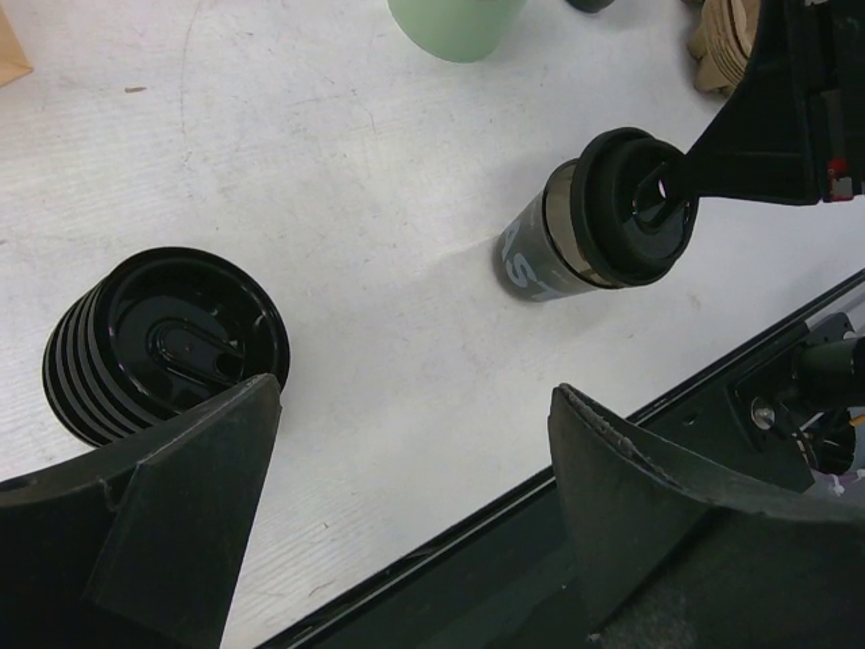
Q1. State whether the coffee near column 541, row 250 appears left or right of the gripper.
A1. right

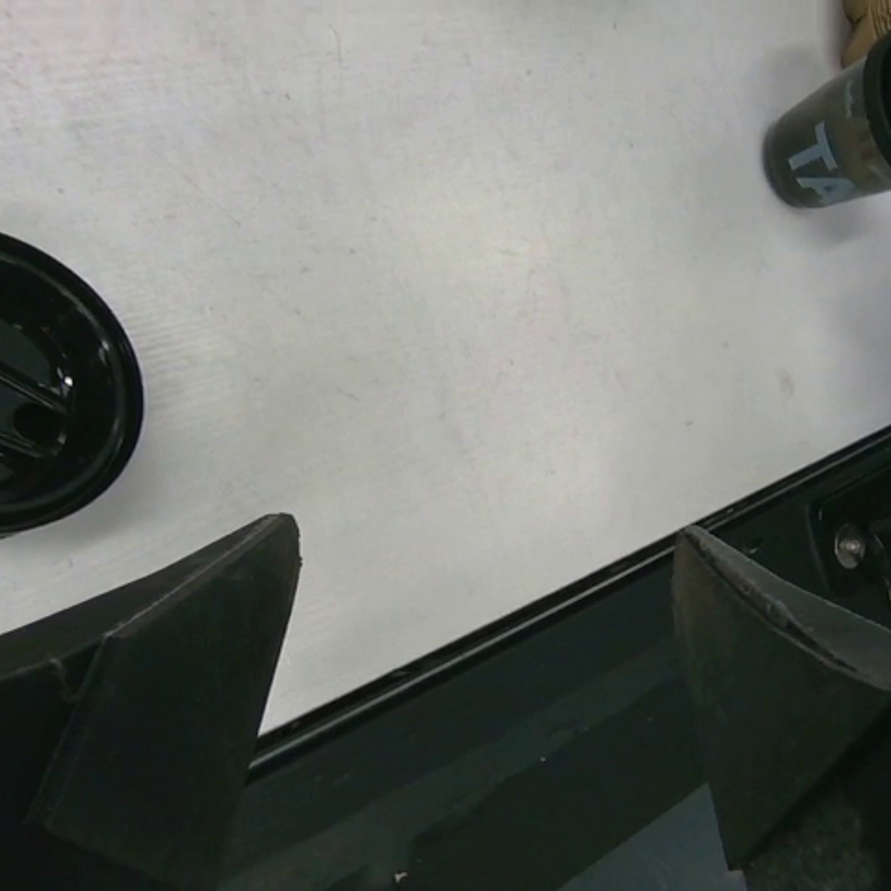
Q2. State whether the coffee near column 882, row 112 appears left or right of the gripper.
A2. right

